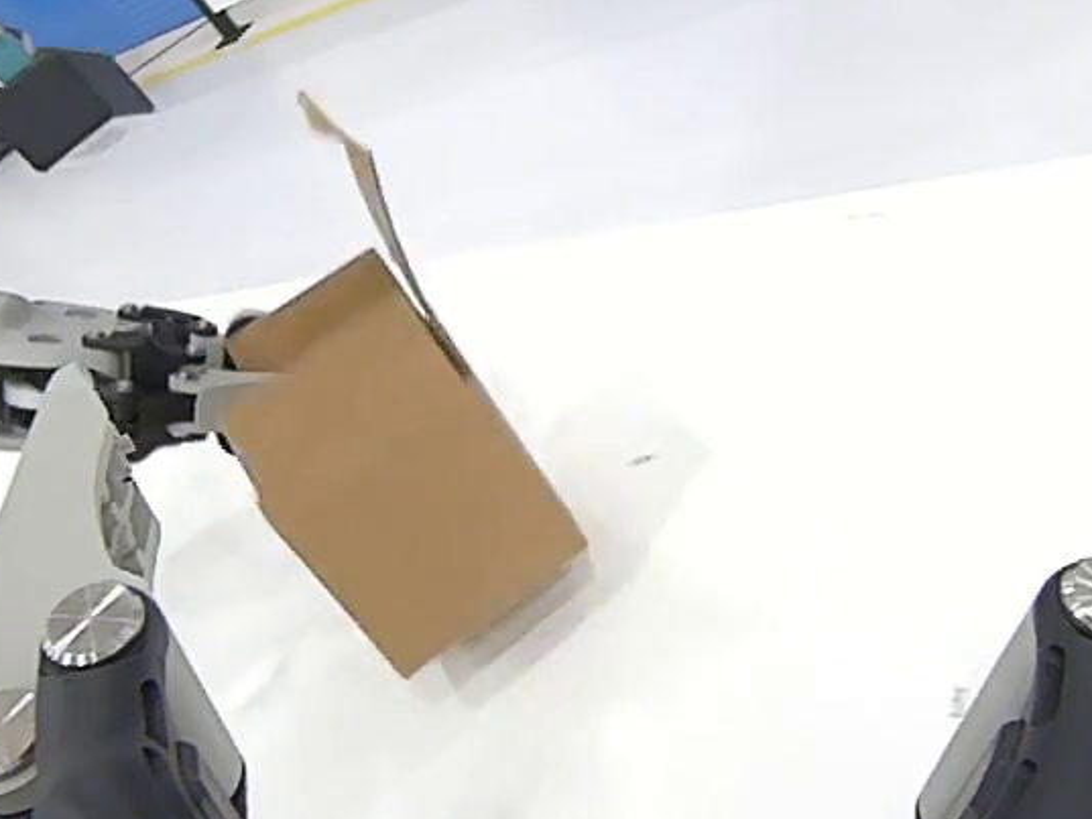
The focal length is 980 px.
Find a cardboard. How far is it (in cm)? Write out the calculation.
Pixel: (383, 462)
Edge pixels: (235, 451), (447, 334)
Span in the image = sqrt((447 - 235)^2 + (451 - 334)^2) = 242 px
Physical span ≈ 7.7 cm
Depth = focal length * physical span / span in the image = 980 * 7.7 / 242 = 31.2 cm
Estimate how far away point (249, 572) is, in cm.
48.3
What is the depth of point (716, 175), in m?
1.72
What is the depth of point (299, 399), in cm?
32.5
